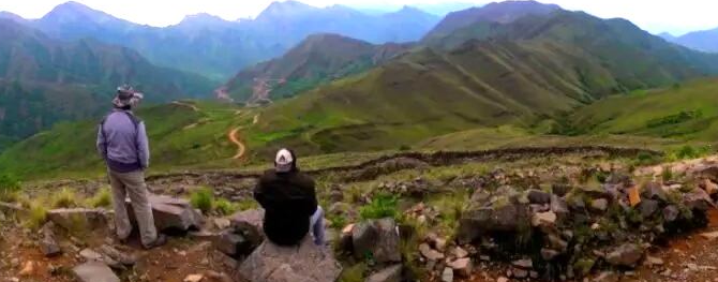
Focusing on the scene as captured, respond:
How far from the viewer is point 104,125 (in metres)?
10.4

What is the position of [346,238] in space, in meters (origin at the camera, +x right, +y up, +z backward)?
(-0.25, -1.71, -11.26)

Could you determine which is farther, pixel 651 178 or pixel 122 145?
pixel 651 178

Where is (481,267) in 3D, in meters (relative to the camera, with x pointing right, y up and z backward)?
(2.06, -2.17, -11.35)

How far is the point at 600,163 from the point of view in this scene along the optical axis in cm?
2944

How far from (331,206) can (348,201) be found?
217 centimetres

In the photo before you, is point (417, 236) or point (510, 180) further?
point (510, 180)

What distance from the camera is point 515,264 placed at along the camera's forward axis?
37.3 feet

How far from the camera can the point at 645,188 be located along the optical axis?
1330 cm

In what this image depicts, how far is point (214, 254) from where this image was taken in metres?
11.1

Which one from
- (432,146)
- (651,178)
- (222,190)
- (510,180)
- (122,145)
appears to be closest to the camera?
(122,145)

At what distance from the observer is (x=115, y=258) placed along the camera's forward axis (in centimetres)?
1017

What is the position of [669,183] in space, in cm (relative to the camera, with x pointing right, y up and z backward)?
(673, -92, -1487)

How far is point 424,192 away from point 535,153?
30.0 metres

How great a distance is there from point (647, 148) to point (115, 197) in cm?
4448

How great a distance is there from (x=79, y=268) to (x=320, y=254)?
150 inches

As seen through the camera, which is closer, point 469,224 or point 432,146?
point 469,224

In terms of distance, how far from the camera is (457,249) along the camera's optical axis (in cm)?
1159

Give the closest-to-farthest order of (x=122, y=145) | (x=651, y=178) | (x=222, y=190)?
(x=122, y=145) < (x=651, y=178) < (x=222, y=190)

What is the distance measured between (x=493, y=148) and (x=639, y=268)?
4829cm

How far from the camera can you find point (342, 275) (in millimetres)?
10119

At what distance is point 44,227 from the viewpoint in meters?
10.6

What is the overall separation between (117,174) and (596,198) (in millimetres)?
8952
